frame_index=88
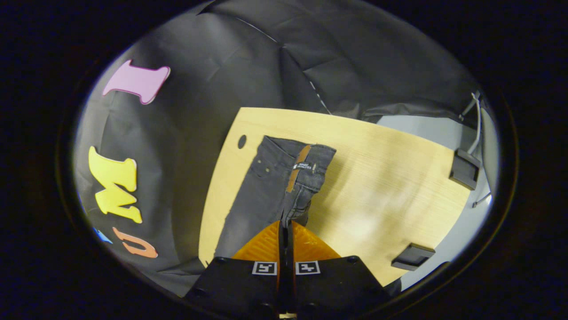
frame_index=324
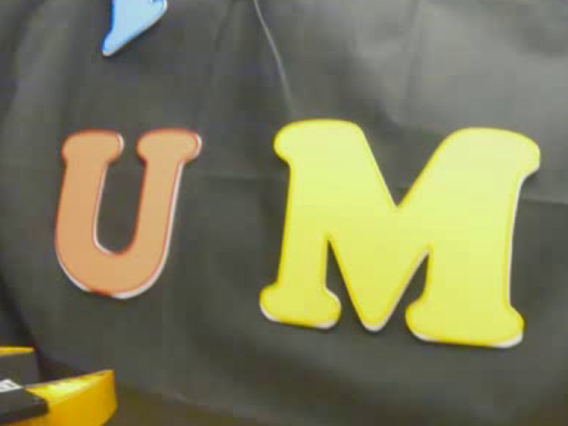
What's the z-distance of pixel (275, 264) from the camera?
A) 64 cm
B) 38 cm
A
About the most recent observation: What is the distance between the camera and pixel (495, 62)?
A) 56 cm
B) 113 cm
A
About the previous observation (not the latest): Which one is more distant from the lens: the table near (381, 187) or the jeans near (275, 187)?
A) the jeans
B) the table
A
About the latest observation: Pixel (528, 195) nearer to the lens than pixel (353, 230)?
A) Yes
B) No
A
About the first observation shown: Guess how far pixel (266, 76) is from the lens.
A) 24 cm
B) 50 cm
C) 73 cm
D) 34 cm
B
